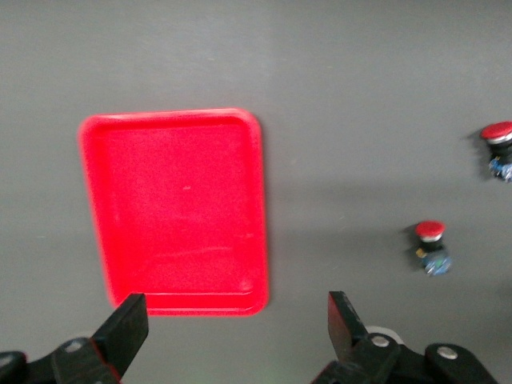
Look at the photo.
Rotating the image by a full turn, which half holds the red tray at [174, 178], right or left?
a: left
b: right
a
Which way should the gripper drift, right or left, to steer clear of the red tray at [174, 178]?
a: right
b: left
a
